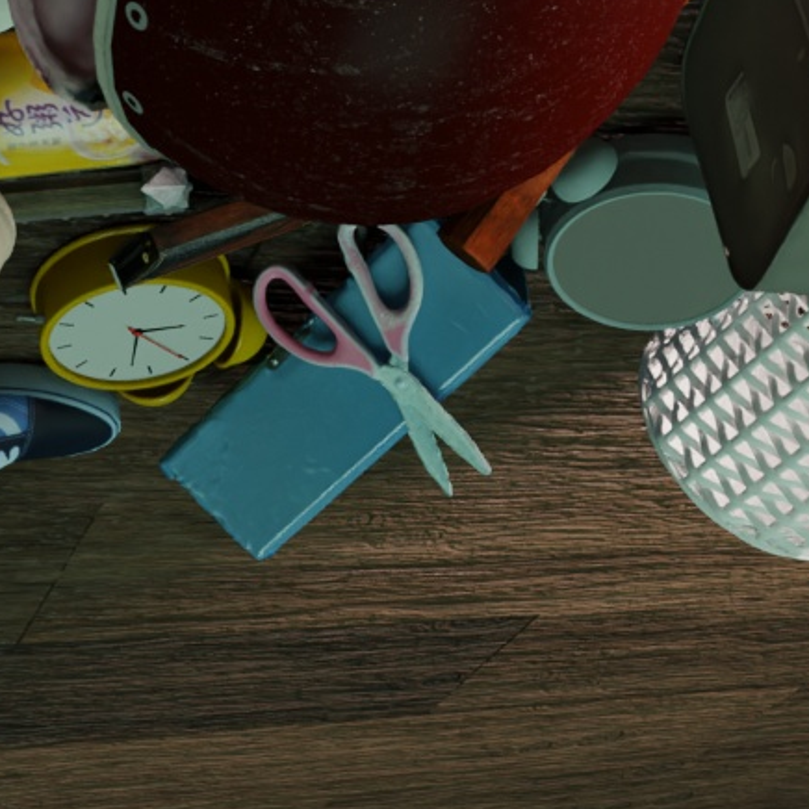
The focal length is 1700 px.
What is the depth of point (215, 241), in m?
0.87
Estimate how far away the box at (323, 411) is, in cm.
102.1
